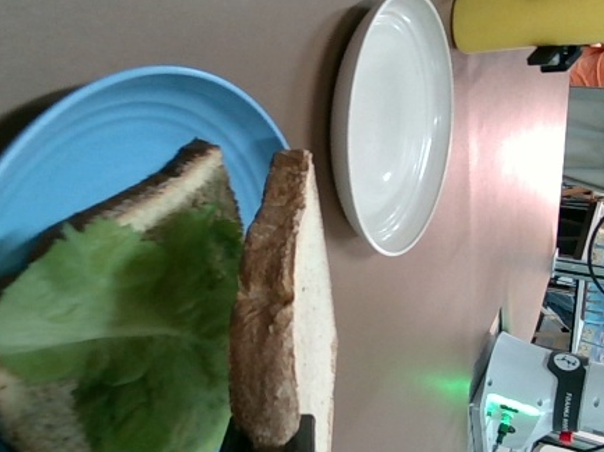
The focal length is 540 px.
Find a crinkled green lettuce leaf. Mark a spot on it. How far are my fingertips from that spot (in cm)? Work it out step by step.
Where the fingertips would meet: pixel (272, 446), depth: about 16.4 cm
Crinkled green lettuce leaf: pixel (117, 312), depth: about 18.5 cm
Forward = object depth - fingertip depth = 18.5 - 16.4 = 2.1 cm
Right of the fingertips: about -5.4 cm
Down from the fingertips: about -3.8 cm
Distance = sqrt(forward^2 + right^2 + down^2) = sqrt(2.1^2 + (-5.4)^2 + (-3.8)^2) = 6.9 cm
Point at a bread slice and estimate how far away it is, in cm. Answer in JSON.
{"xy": [284, 340], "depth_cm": 13.2}
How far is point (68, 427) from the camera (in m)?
0.203
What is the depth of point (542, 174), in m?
1.135
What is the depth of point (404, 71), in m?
0.444
